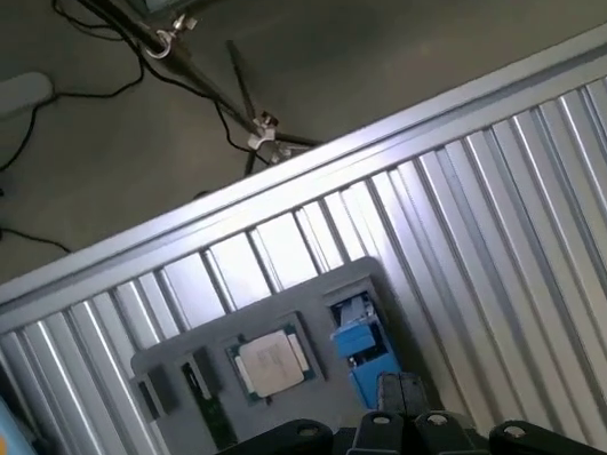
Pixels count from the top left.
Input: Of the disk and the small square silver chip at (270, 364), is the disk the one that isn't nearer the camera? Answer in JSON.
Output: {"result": "no"}
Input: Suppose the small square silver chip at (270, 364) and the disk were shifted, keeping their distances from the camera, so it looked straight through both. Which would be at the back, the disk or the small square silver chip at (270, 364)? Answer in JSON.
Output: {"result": "the small square silver chip"}
